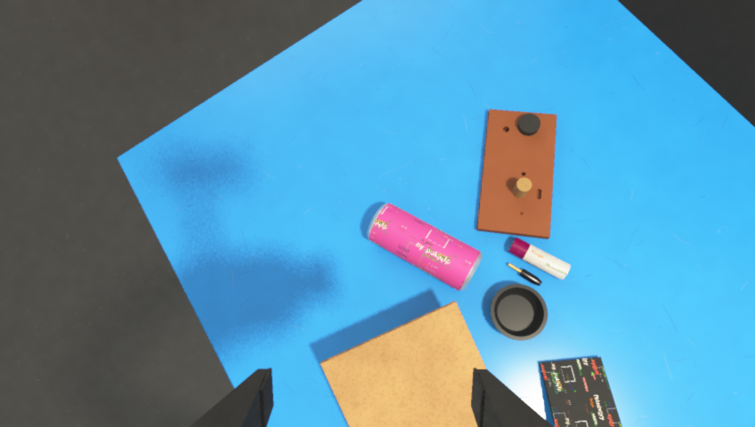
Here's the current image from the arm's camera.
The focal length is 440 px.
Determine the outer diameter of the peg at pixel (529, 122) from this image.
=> 3cm.
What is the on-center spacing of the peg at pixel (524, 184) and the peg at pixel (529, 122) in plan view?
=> 9cm.
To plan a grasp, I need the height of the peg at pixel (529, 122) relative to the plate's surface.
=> 1cm.
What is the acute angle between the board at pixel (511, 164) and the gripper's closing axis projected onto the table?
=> 81 deg.
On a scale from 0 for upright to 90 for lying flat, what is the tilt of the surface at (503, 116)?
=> 90 deg.
